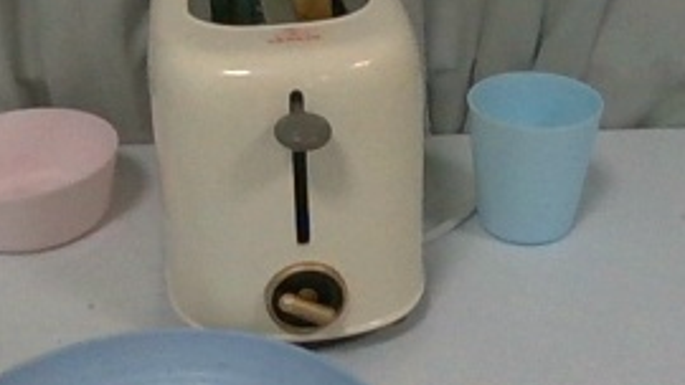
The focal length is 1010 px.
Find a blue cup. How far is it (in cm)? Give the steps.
Pixel: (539, 158)
Endpoints: (535, 72), (535, 244)
Size in the image = 244 - 72 = 172 px
Actual size ≈ 10.5 cm
Depth = focal length × actual size / size in the image = 1010 × 10.5 / 172 = 61.7 cm
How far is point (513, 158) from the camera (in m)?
0.567
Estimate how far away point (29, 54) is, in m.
0.664
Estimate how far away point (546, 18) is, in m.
0.657
